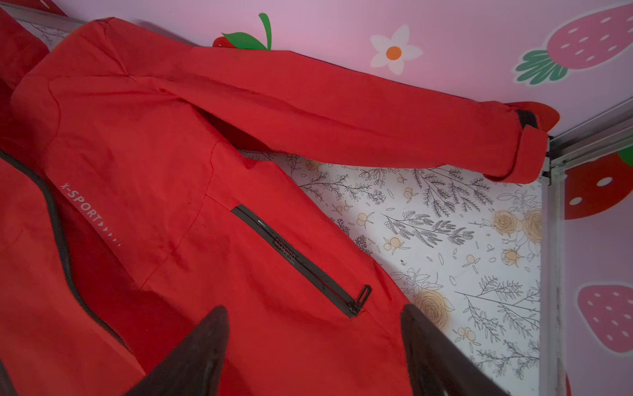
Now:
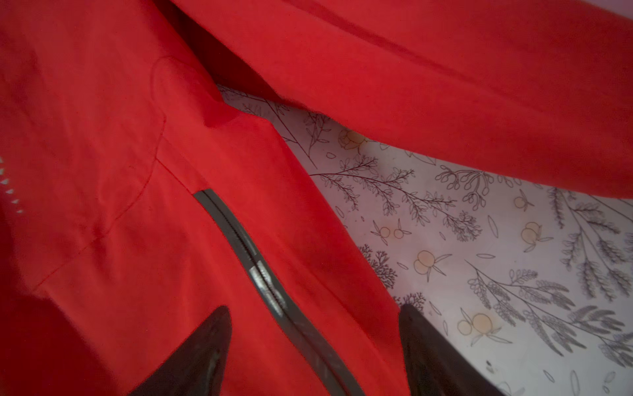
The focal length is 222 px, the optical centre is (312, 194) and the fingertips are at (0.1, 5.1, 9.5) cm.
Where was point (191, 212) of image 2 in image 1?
[230, 221]
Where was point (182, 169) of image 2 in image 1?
[223, 197]
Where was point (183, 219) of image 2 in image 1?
[225, 227]
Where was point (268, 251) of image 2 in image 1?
[282, 231]
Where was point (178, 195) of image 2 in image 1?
[221, 213]
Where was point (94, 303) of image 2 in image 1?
[180, 286]
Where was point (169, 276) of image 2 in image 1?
[222, 261]
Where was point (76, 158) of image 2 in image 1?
[147, 207]
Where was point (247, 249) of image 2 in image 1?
[270, 234]
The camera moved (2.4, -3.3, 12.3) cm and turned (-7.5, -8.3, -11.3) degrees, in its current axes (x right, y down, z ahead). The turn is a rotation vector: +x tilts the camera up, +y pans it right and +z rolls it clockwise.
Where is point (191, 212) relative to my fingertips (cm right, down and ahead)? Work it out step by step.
Same point in image 1: (230, 221)
Lens distortion: small
Without the rotation = (230, 221) rotated by (7.5, 8.3, 11.3) degrees = (264, 179)
Shift in x = 264 - 191 = 73 px
Pixels from centre = 264 - 312 = -48 px
Depth = (focal length * move right - pixels from centre * move ahead) / shift = (222 * 2.4 - (-48) * 12.3) / 73 = (532.8 - (-590.4)) / 73 = 1123.2 / 73 = 15.4 cm
Right of the camera ~ -8.5 cm
Down from the camera ~ 1.1 cm
Offset = (right, down, depth) - fingertips = (-8.5, 1.1, 15.4) - (0.1, 5.1, 9.5) = (-8.6, -4.0, 5.9) cm
If I closed now, would that point be between the fingertips? no
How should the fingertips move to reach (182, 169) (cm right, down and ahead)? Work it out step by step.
Same point in image 1: (223, 197)
Lens distortion: small
Without the rotation = (223, 197) rotated by (7.5, 8.3, 11.3) degrees = (261, 155)
Shift in x = 261 - 182 = 79 px
Pixels from centre = 261 - 312 = -51 px
Depth = (focal length * move right - pixels from centre * move ahead) / shift = (222 * 2.4 - (-51) * 12.3) / 79 = (532.8 - (-627.3)) / 79 = 1160.1 / 79 = 14.7 cm
Right of the camera ~ -8.6 cm
Down from the camera ~ -1.5 cm
Offset = (right, down, depth) - fingertips = (-8.6, -1.5, 14.7) - (0.1, 5.1, 9.5) = (-8.7, -6.6, 5.2) cm
If I closed now, would that point be between the fingertips? no
